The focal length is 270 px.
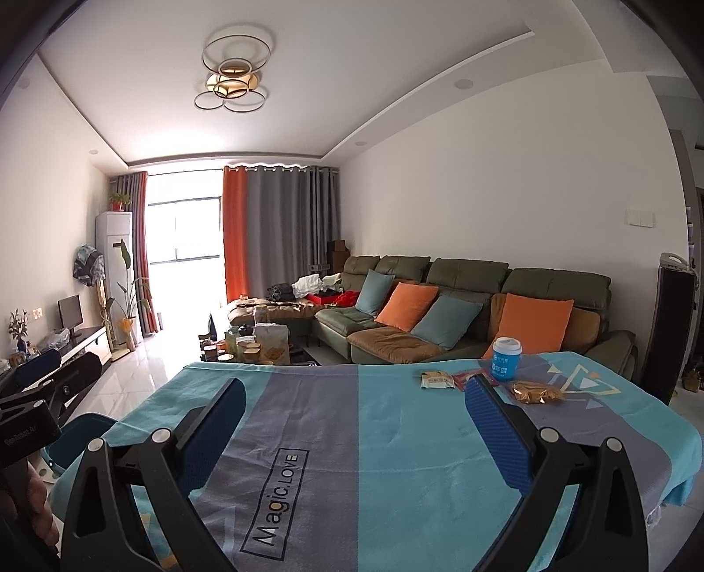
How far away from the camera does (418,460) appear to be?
28.1 centimetres

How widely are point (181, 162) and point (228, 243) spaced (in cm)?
142.3

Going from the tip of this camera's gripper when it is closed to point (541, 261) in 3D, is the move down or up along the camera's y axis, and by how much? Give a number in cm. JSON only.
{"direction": "up", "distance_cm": 33.6}

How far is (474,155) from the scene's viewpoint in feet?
6.064

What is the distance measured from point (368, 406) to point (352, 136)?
325.2 cm

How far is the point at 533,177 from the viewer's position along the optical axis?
56.45 inches

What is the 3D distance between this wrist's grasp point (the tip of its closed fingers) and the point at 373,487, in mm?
195

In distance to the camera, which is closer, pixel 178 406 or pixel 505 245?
pixel 178 406

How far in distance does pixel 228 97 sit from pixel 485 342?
2.725 m

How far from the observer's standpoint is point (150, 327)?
120.06 inches

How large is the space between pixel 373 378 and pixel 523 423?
1.455 ft

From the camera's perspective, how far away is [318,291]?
323.9 centimetres

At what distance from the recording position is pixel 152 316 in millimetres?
3074

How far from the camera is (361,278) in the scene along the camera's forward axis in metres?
3.046

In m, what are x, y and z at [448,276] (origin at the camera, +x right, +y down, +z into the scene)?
(0.727, -0.227, 2.007)

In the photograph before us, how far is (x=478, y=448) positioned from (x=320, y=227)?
4.110m

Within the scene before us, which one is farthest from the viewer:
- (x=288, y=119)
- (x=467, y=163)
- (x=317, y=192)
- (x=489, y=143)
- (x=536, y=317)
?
(x=317, y=192)

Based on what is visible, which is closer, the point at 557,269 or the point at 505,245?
the point at 557,269

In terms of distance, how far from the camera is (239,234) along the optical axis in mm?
3538

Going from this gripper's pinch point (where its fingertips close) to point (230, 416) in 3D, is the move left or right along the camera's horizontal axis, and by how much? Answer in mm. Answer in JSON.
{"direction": "left", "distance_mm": 48}

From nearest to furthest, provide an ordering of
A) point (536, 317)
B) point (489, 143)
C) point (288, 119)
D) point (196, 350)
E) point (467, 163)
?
1. point (536, 317)
2. point (489, 143)
3. point (467, 163)
4. point (288, 119)
5. point (196, 350)

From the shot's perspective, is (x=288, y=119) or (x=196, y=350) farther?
(x=196, y=350)

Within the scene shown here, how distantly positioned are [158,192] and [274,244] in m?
2.095

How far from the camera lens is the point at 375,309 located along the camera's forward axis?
240.1cm

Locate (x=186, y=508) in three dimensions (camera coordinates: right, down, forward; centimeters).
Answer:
(-3.6, 4.3, 3.7)

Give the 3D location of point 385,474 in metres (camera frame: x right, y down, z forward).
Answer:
(0.035, 0.191, 0.262)

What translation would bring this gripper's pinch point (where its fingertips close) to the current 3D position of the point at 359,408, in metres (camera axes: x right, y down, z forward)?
(0.007, 0.126, 0.274)
